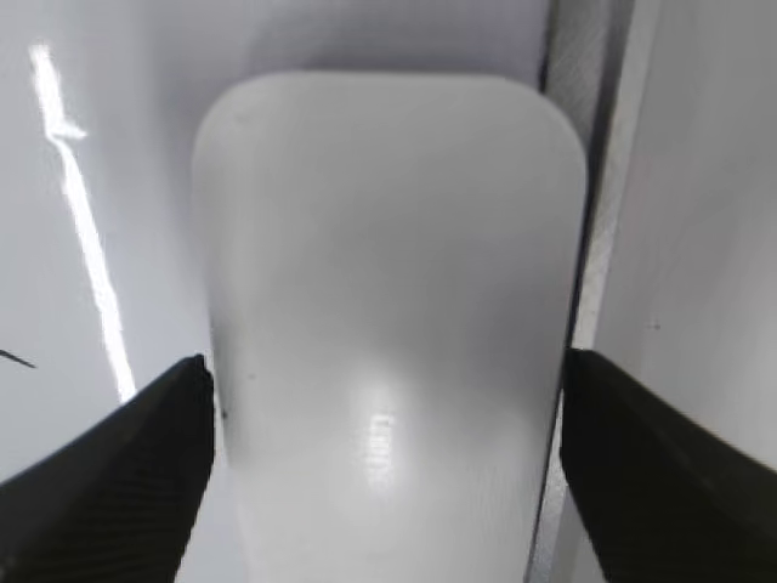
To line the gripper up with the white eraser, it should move 0.1 cm right and 2.3 cm up.
